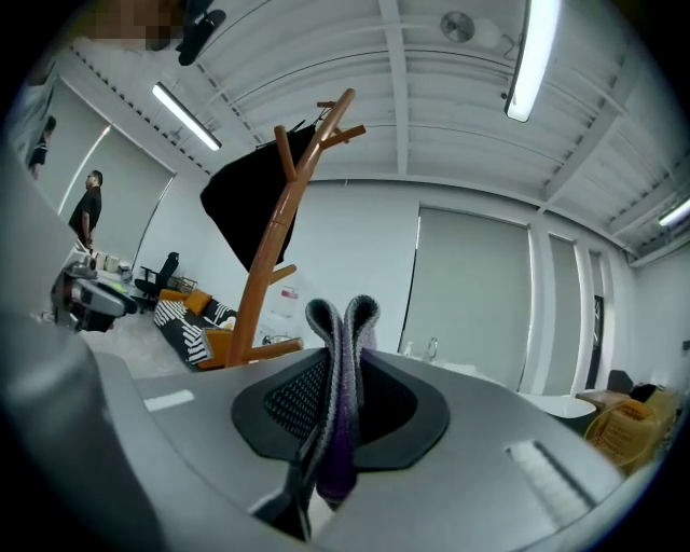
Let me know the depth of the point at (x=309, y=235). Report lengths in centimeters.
around 194.7 cm
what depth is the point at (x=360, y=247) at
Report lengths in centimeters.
around 173.7 cm
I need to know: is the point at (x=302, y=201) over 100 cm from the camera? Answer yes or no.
yes
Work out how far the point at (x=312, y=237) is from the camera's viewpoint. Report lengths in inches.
around 75.9 in
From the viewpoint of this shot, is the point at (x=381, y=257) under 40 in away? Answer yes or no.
no
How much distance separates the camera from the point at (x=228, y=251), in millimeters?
around 2255 mm
